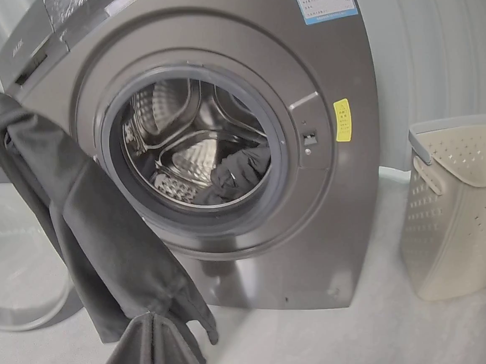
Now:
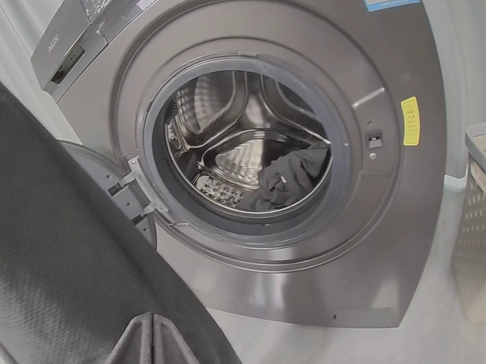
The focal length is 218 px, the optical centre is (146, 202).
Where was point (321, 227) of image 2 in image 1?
[264, 217]
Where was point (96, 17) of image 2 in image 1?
[59, 25]
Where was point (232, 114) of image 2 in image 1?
[187, 116]
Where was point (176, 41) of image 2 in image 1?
[131, 50]
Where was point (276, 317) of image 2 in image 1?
[231, 303]
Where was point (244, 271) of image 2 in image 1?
[197, 260]
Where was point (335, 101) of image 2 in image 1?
[273, 104]
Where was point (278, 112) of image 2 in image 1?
[229, 114]
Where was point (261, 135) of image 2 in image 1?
[215, 136]
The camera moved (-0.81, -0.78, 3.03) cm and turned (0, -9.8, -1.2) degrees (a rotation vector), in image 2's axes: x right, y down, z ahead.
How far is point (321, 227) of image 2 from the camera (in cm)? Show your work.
Same point in image 1: (264, 217)
Lens distortion: too large to triangulate
Depth by eye ≈ 27.8 cm
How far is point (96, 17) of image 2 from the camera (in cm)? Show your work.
Same point in image 1: (59, 25)
Lens distortion: too large to triangulate
Depth by eye ≈ 25.6 cm
